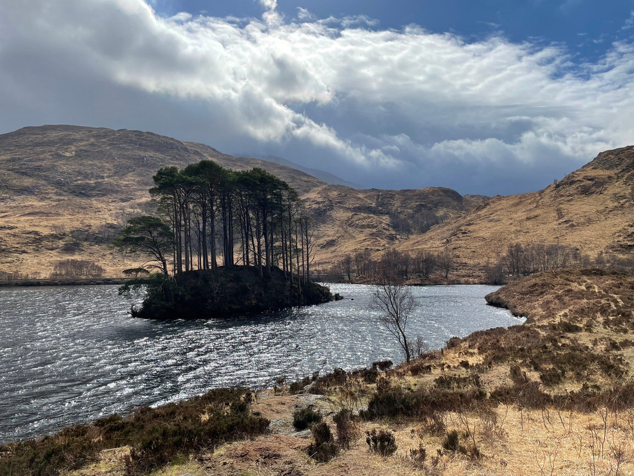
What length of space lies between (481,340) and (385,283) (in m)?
10.1

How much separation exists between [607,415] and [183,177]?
54087 mm

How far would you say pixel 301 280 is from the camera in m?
73.3

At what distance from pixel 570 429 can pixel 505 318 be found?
1774 inches

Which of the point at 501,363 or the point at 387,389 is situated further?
the point at 501,363

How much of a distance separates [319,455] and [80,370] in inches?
1001

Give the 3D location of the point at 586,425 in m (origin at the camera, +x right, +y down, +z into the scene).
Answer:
(8.71, 6.06, 10.63)

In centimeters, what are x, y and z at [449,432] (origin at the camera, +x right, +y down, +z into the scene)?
(440, 645, 1091)

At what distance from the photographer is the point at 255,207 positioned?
68317 mm

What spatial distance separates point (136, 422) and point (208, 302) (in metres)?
37.9

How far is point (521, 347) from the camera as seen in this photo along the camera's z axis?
23.7 m

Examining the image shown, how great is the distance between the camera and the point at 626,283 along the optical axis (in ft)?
154

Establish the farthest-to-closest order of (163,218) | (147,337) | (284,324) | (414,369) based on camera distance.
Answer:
(163,218), (284,324), (147,337), (414,369)

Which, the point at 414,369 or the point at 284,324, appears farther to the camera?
the point at 284,324

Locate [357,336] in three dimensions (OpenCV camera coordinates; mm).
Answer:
(4740, 11570, 38497)

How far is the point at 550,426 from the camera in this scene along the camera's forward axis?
1085 cm

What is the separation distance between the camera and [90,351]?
31.7 m

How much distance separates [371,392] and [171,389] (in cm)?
1427

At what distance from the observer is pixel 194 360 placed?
29142 mm

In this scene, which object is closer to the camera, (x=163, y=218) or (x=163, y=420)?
(x=163, y=420)

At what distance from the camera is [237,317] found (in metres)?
51.5

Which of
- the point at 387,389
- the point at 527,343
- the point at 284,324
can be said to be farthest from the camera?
the point at 284,324

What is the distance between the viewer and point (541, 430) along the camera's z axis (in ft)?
34.9
